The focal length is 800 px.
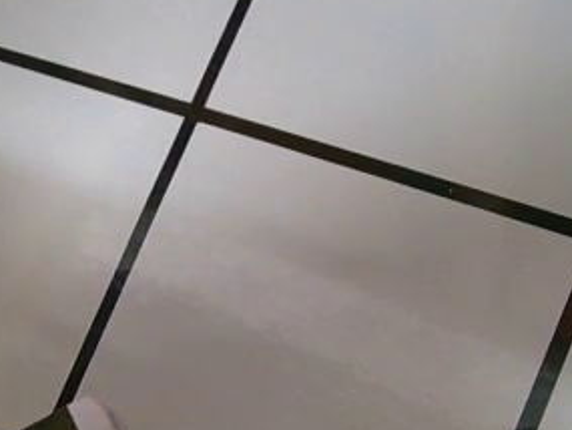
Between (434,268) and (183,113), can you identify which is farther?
(183,113)

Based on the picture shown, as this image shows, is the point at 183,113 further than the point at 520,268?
Yes

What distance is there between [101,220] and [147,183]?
0.015 m

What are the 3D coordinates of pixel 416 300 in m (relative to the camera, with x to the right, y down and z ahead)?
(0.028, 0.019, 0.177)

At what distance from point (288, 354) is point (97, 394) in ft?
0.158

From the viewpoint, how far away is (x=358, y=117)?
194 mm

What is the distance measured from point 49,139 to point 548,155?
125 mm

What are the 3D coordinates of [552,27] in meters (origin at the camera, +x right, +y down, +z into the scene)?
(0.059, -0.041, 0.191)

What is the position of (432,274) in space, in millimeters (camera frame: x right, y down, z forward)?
(32, 13, 178)

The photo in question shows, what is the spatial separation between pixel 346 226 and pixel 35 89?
97 mm

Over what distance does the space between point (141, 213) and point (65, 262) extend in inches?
0.93

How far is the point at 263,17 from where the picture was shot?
0.209 metres

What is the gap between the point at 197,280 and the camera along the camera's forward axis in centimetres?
19.0

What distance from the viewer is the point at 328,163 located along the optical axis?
0.193 m

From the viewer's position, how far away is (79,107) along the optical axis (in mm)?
214

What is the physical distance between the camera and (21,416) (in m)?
0.189

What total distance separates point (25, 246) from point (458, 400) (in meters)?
0.115

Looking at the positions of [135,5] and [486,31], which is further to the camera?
[135,5]

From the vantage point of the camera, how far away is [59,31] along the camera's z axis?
0.223 metres

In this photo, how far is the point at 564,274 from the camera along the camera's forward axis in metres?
0.172

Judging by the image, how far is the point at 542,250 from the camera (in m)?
0.175

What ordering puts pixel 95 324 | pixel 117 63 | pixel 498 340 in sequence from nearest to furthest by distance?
pixel 498 340 → pixel 95 324 → pixel 117 63

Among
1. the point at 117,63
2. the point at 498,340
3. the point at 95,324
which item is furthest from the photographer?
the point at 117,63
